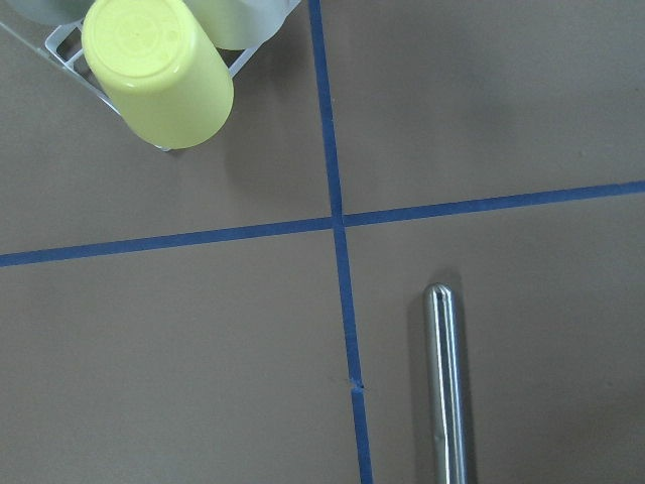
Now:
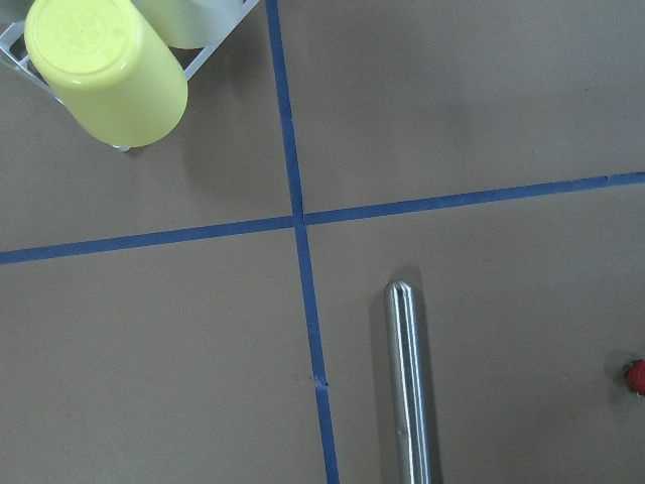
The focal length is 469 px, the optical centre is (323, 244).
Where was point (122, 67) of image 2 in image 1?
[176, 69]
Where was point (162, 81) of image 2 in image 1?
[212, 83]
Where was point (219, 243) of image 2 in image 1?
[257, 243]
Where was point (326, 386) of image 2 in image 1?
[361, 389]
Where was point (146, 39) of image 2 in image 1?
[199, 42]
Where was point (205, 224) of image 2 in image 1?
[244, 224]
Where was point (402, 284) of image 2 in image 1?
[442, 288]
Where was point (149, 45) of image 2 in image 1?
[201, 48]
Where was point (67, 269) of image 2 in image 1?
[108, 267]
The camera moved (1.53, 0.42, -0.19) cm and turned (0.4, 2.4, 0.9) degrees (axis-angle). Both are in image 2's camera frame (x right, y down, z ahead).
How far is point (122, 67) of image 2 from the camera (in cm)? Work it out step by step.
Same point in image 1: (176, 69)
Lens distortion: small
Without the rotation = (176, 69) rotated by (-0.4, -2.4, -0.9) degrees = (152, 73)
Parallax in x = 152 − 122 = 30 px
Pixels from centre = 152 − 323 = -171 px
Depth = (focal length × move right − pixels from centre × move ahead) ÷ parallax = (469 × 1.53 − (-171) × (-0.19)) ÷ 30 = (717.57 − 32.49) ÷ 30 = 685.08 ÷ 30 = 22.8 cm
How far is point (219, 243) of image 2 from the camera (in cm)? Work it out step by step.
Same point in image 1: (257, 243)
Lens distortion: small
Without the rotation = (257, 243) rotated by (-0.4, -2.4, -0.9) degrees = (237, 247)
Parallax in x = 237 − 219 = 18 px
Pixels from centre = 237 − 323 = -86 px
Depth = (focal length × move right − pixels from centre × move ahead) ÷ parallax = (469 × 1.53 − (-86) × (-0.19)) ÷ 18 = (717.57 − 16.34) ÷ 18 = 701.23 ÷ 18 = 39.0 cm
